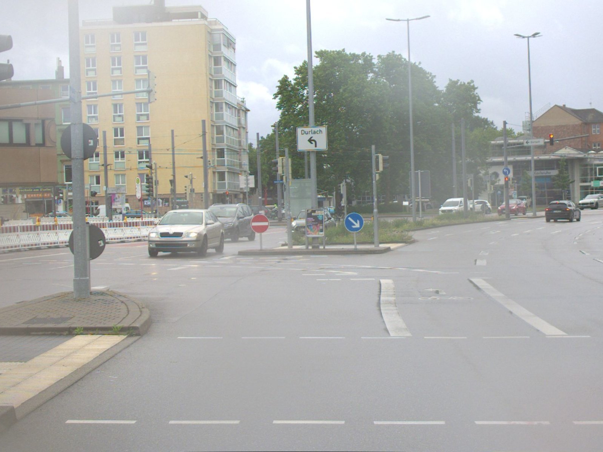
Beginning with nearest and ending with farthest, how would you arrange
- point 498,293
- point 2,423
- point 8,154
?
point 2,423 < point 498,293 < point 8,154

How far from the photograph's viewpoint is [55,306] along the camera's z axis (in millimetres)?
18474

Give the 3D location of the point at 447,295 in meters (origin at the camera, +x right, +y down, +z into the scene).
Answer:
(2.42, 1.16, 21.47)

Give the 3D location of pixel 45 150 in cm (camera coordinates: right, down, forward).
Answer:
(-1280, -374, 6438)

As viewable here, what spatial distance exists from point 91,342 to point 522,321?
5899 mm

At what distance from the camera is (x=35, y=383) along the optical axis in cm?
1134

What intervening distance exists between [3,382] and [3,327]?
4.14 m

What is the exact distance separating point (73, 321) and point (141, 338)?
1420 millimetres

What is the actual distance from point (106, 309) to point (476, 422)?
944 cm

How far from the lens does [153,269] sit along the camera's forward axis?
3048 centimetres

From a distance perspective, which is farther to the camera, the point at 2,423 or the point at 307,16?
the point at 307,16

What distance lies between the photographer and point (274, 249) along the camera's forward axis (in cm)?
3950

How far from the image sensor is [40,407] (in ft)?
32.1

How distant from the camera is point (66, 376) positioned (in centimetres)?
1161

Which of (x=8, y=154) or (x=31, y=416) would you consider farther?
(x=8, y=154)

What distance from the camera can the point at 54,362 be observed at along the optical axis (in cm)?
1262

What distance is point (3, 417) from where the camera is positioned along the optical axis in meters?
8.74

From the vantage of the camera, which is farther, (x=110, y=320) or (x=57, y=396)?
(x=110, y=320)

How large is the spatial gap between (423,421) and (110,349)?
537cm

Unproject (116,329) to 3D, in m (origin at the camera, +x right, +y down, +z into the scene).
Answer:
(-2.16, 1.20, 15.05)

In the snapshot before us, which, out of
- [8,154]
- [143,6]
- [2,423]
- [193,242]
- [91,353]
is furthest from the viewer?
[8,154]

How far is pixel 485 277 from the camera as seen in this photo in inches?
1043

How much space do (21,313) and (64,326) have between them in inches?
79.3
